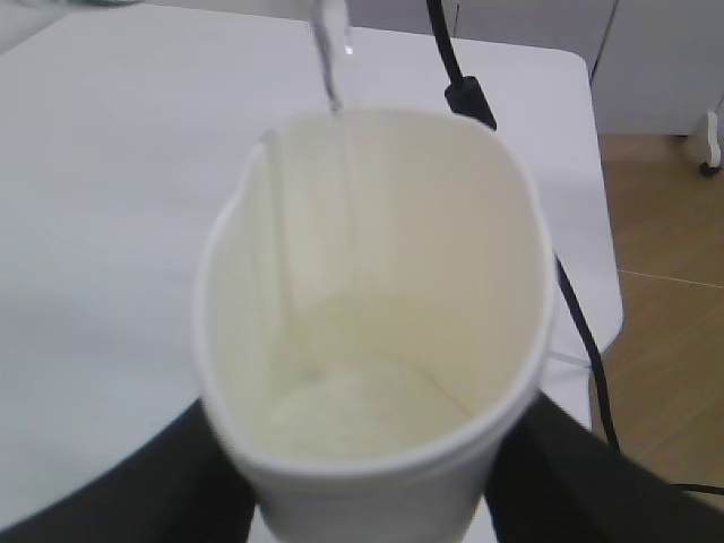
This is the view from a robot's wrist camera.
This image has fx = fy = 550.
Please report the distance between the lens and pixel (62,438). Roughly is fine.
around 0.3 metres
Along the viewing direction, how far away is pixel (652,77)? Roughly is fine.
around 1.5 metres
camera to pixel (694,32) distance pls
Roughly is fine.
around 1.4 metres
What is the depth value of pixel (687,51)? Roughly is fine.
around 1.4 metres
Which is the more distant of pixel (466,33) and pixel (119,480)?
pixel (466,33)
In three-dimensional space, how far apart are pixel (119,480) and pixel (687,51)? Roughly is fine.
around 1.7 metres
